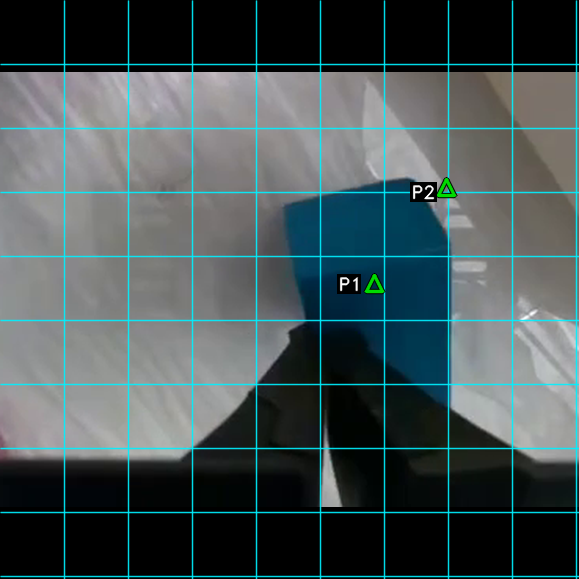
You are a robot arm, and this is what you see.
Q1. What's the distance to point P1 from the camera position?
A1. Around 3.9 inches.

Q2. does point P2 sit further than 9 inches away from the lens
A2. No

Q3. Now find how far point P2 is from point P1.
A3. I get 1.3 inches.

